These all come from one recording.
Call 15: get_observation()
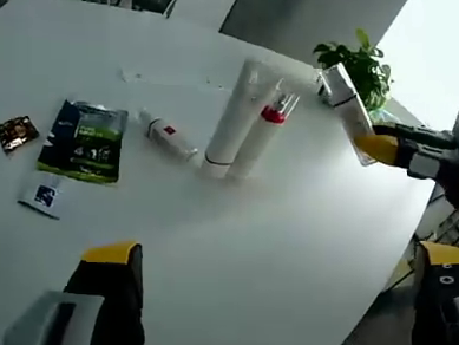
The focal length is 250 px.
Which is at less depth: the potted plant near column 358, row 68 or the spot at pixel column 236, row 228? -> spot at pixel column 236, row 228
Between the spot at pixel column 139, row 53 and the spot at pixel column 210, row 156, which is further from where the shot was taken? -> spot at pixel column 139, row 53
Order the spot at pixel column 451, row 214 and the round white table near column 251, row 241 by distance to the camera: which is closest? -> round white table near column 251, row 241
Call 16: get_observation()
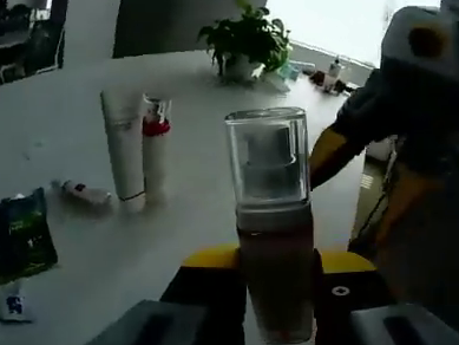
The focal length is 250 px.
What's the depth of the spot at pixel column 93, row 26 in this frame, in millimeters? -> 2173
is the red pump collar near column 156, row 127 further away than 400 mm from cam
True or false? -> false
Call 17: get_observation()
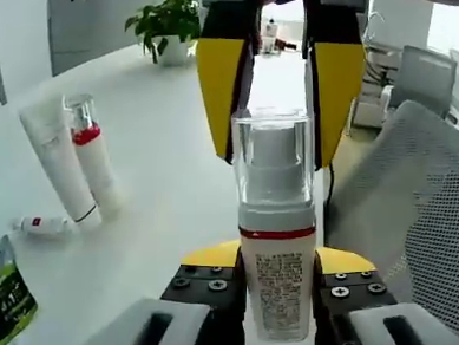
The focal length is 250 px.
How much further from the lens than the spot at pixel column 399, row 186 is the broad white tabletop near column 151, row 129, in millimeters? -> 298
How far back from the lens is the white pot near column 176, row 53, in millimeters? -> 899
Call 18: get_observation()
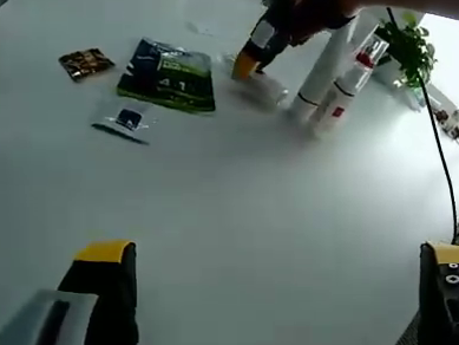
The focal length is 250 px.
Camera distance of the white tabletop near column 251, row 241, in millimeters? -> 193
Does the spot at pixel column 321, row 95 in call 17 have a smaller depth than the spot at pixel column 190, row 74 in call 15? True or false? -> true
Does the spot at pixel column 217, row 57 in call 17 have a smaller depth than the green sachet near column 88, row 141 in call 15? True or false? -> true
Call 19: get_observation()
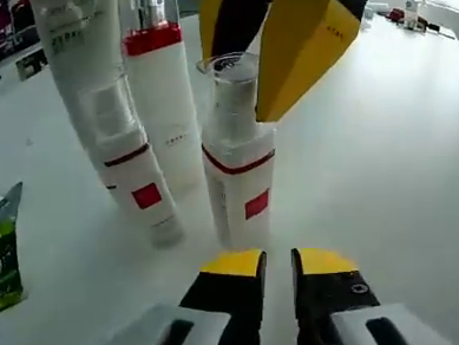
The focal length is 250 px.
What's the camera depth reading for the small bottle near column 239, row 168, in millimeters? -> 103
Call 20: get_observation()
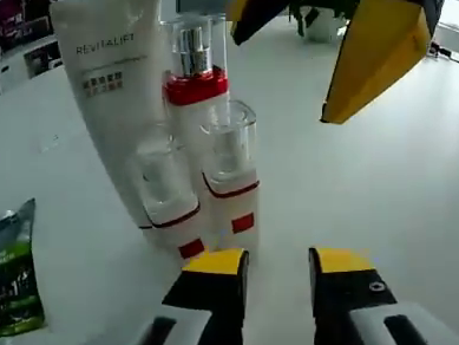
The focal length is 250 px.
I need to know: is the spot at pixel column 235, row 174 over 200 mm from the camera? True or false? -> false
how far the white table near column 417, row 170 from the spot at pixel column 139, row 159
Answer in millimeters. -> 293
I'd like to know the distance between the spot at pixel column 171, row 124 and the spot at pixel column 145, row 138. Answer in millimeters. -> 19
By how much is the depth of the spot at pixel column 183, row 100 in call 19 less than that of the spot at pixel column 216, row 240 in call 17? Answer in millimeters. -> 144
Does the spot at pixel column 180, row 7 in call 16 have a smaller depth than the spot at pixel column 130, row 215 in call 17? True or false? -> false
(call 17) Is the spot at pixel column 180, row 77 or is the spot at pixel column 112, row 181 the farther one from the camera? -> spot at pixel column 180, row 77
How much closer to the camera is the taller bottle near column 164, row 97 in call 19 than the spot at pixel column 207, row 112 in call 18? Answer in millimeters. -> 127
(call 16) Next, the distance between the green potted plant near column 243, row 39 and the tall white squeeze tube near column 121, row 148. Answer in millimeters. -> 820
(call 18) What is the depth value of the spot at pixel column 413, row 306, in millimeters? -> 184
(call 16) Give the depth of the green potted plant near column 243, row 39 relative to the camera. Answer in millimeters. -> 909
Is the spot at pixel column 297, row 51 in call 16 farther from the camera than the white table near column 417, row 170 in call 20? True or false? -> true
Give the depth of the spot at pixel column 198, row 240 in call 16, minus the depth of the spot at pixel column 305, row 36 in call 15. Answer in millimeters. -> -2214
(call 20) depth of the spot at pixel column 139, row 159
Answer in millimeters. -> 107
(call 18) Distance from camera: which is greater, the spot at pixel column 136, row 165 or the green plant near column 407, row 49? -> green plant near column 407, row 49
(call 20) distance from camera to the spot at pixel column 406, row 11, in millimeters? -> 47
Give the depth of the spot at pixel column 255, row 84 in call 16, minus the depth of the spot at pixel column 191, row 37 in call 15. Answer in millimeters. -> 165
